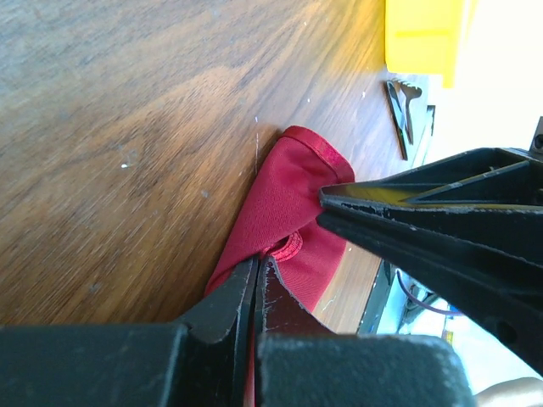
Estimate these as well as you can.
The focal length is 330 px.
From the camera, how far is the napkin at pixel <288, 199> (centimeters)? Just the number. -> 14.6
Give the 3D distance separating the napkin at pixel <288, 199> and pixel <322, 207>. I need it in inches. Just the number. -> 0.7
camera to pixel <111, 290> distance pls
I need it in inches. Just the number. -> 3.7
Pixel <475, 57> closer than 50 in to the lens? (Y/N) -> Y
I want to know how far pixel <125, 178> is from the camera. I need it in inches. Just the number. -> 3.6
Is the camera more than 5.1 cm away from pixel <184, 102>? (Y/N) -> Y
